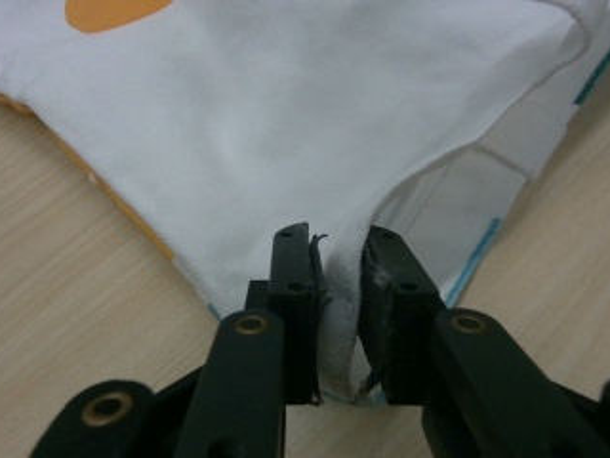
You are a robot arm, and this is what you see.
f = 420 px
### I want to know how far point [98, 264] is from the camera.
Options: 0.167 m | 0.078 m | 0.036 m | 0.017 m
0.167 m

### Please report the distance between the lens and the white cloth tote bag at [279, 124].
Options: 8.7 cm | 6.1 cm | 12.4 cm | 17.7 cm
17.7 cm

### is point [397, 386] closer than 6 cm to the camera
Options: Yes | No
No

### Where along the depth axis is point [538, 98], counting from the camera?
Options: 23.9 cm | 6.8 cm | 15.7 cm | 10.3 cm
15.7 cm

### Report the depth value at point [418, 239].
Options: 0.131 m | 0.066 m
0.131 m

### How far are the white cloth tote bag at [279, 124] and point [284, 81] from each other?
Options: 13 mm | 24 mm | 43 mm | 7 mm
24 mm

